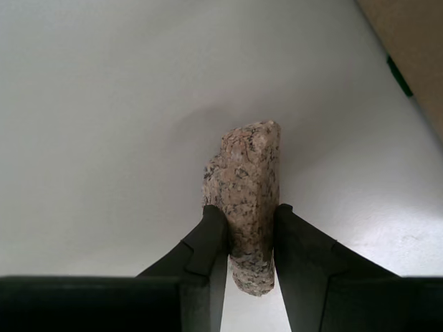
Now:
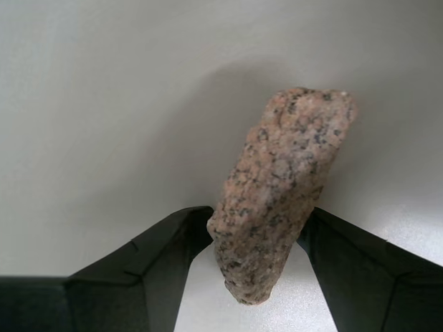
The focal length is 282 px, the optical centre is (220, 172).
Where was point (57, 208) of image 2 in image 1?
[87, 239]
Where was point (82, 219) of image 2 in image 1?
[106, 246]
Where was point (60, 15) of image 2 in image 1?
[80, 93]
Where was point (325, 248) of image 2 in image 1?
on the gripper
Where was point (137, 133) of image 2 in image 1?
[144, 176]
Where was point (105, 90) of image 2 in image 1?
[116, 146]
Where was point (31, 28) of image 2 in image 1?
[59, 105]
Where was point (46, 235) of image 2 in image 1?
[80, 261]
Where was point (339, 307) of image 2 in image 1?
on the gripper
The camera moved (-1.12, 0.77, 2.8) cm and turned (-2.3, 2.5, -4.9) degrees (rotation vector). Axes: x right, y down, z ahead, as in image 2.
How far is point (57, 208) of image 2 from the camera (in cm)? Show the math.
Match in image 1: (87, 239)
Lens distortion: small
With the camera's turn undone = (87, 239) rotated by (2.3, -2.5, 4.9) degrees = (68, 216)
Shift in x = 68 - 57 = 11 px
Pixels from centre = 68 - 220 = -152 px
Depth = (focal length * move right - pixels from centre * move ahead) / shift = (282 * (-1.12) - (-152) * 2.8) / 11 = (-315.84 - (-425.6)) / 11 = 109.76 / 11 = 10.0 cm
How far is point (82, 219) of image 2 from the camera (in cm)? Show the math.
Match in image 1: (106, 246)
Lens distortion: small
With the camera's turn undone = (106, 246) rotated by (2.3, -2.5, 4.9) degrees = (87, 225)
Shift in y = 225 - 219 = 6 px, too small to triangulate
Estimated depth ~ 10.4 cm
